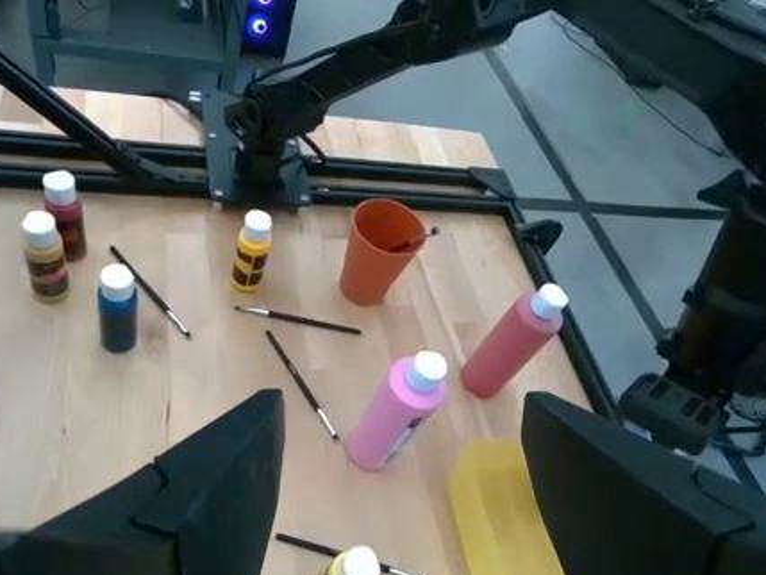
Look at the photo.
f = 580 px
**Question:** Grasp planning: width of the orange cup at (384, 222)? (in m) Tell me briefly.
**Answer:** For the orange cup at (384, 222), the width is 0.068 meters.

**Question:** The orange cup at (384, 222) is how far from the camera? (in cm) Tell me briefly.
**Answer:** The orange cup at (384, 222) appears at a camera distance of 65.1 centimeters.

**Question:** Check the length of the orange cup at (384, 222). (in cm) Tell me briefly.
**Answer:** Judging from the image, the orange cup at (384, 222) is about 11.9 centimeters long.

